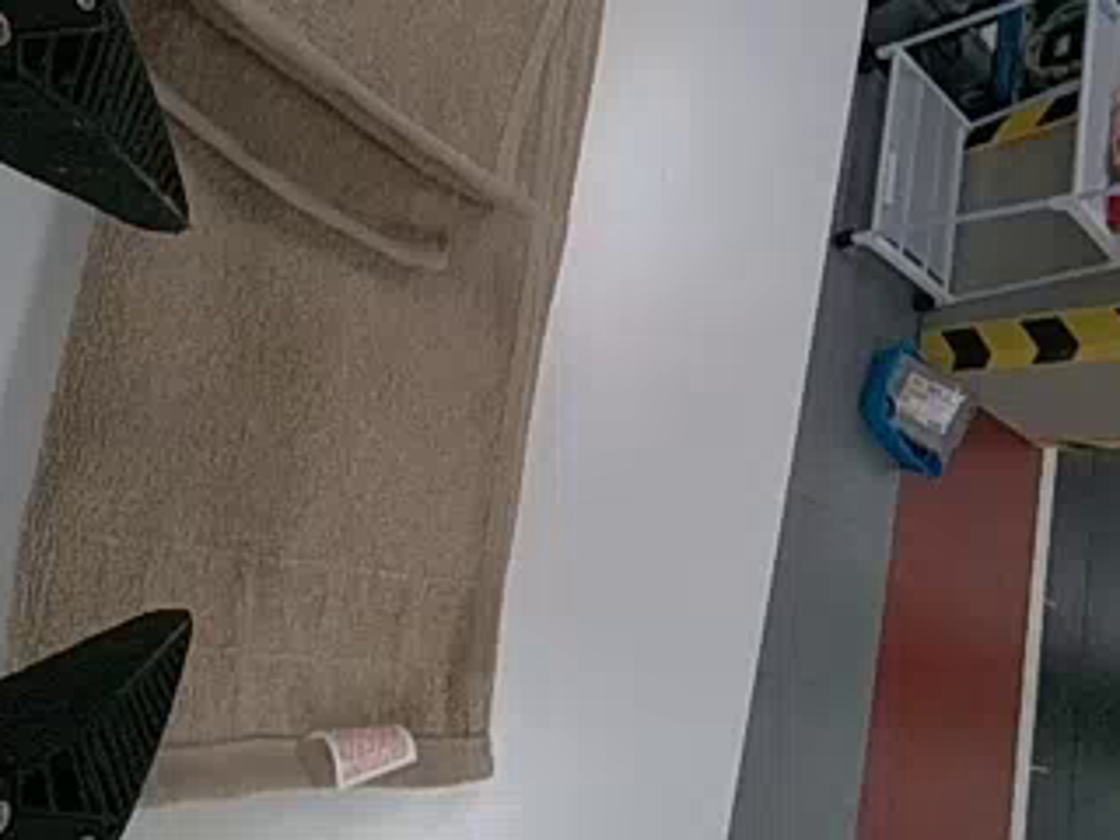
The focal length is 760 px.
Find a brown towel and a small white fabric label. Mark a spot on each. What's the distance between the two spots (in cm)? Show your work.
Brown towel: pixel (281, 474), depth: about 25.0 cm
Small white fabric label: pixel (372, 750), depth: about 24.0 cm
Gap across the image: about 9.3 cm
Depth gap = 25.0 - 24.0 = 1.0 cm
Straight-line distance = sqrt(gap across the image^2 + depth gap^2) = sqrt(9.3^2 + 1.0^2) = 9.4 cm
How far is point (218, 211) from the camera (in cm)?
23.9
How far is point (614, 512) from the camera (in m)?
0.344
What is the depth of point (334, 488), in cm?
26.0
